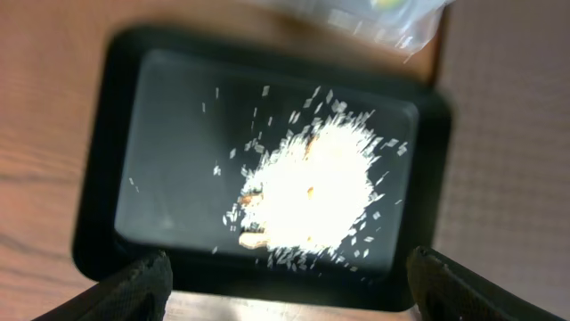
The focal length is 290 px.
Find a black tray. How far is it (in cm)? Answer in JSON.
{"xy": [157, 201], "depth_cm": 24.1}
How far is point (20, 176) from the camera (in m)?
0.228
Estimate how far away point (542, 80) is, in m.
0.287
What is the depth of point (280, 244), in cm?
25.3
